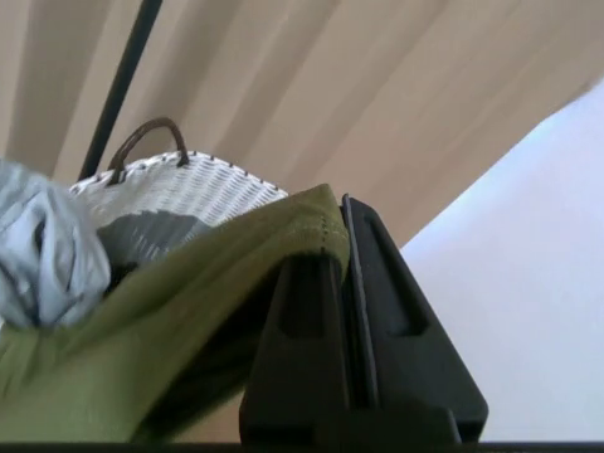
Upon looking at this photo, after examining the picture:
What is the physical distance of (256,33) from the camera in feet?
2.53

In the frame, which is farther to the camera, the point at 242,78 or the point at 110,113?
the point at 242,78

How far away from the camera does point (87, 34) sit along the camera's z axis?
73.3 cm

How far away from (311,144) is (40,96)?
572 millimetres

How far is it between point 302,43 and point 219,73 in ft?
0.57

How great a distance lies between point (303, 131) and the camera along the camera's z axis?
37.61 inches

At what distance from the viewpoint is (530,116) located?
89.3 cm

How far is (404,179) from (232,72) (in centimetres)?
51.2

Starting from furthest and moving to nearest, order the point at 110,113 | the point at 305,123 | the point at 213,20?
the point at 305,123, the point at 213,20, the point at 110,113

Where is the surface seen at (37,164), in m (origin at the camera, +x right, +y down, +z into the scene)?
(-0.595, -0.140, 0.919)

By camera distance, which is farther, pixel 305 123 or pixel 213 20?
pixel 305 123

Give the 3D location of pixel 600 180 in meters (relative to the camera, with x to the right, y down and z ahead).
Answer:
(0.544, -0.084, 0.734)

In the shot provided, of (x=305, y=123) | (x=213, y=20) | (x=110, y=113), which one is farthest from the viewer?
(x=305, y=123)

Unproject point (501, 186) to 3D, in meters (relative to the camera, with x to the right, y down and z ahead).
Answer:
(0.436, -0.086, 0.889)

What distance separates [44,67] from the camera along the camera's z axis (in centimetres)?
77.2

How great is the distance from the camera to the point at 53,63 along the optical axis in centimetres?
76.7

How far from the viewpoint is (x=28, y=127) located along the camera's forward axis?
2.817 feet

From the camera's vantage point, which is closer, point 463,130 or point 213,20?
point 213,20

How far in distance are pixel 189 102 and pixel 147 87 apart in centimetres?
8.4

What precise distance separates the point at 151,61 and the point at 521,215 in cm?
79.9

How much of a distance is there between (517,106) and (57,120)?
97.5cm

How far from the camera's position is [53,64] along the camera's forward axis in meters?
0.77

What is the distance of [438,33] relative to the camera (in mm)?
821
